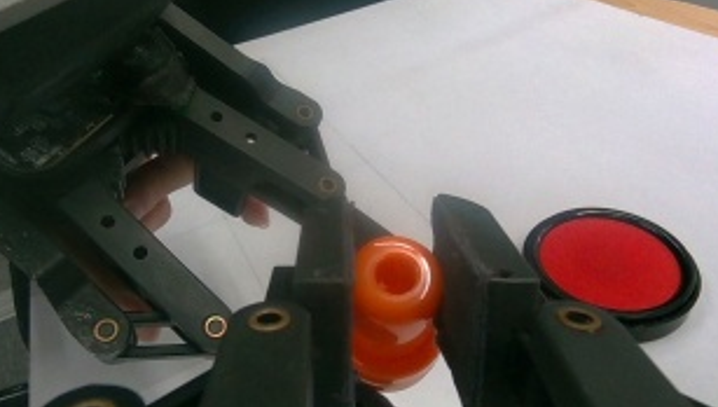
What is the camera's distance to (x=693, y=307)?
21.1 cm

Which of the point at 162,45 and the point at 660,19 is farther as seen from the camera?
the point at 660,19

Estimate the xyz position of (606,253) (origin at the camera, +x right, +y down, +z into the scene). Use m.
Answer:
(0.108, 0.022, 0.224)

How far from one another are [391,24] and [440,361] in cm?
36.2

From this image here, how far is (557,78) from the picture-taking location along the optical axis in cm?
37.2

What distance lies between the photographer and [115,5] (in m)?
0.091

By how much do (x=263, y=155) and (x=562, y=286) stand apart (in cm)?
14.3

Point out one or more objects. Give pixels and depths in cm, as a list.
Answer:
- red disc [611,267]: 21.7 cm

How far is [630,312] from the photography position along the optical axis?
0.198 metres

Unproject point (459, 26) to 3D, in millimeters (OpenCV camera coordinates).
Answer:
(90, -158, 459)

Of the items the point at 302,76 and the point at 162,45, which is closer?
the point at 162,45

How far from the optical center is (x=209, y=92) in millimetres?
142

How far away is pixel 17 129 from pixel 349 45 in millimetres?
378

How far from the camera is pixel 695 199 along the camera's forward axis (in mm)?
260

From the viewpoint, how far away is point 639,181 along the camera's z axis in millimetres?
276

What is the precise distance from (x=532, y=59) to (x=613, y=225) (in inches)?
8.02

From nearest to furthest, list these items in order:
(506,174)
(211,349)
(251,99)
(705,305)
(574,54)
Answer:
(211,349) < (251,99) < (705,305) < (506,174) < (574,54)

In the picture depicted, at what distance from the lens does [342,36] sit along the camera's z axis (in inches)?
18.60
